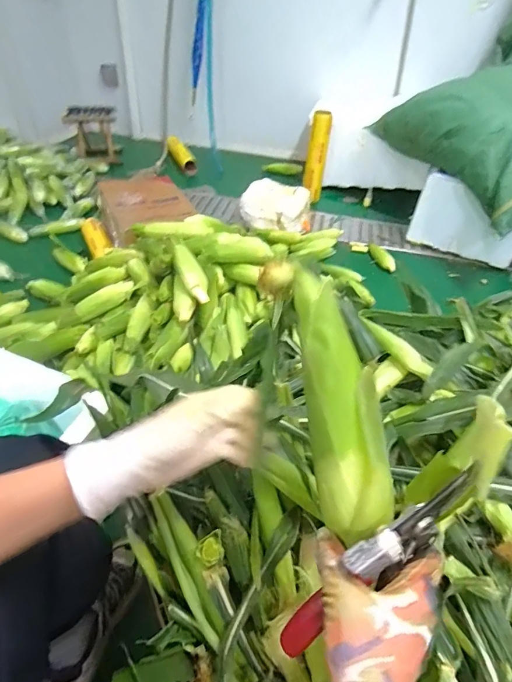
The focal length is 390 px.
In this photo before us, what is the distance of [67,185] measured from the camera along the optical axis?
183.9 centimetres

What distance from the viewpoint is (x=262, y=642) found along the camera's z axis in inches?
15.05

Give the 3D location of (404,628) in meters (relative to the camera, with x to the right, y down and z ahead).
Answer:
(0.098, 0.189, 0.256)

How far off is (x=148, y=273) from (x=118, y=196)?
1.847 feet

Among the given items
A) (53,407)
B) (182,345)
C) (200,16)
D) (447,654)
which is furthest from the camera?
(200,16)

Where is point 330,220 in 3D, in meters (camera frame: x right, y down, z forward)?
(0.364, -0.590, 1.912)

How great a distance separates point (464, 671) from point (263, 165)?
231.6 cm

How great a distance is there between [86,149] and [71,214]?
0.749m

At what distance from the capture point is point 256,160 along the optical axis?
2.311 meters

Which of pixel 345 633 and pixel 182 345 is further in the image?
pixel 182 345

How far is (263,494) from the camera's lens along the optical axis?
0.449m

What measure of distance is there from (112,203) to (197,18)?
4.394ft

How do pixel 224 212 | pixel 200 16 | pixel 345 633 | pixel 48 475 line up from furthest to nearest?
pixel 200 16 → pixel 224 212 → pixel 48 475 → pixel 345 633

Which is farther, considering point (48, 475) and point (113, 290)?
point (113, 290)

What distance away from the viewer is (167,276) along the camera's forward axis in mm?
1068

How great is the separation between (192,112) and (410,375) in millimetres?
2429

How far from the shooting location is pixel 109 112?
2.116 meters

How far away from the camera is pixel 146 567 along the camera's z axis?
0.428 m

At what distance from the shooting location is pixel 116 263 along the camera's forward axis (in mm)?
1199

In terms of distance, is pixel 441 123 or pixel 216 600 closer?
pixel 216 600

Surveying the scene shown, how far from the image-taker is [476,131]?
1380mm

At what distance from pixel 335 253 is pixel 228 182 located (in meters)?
0.904

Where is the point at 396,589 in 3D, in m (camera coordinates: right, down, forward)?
(0.099, 0.174, 0.274)
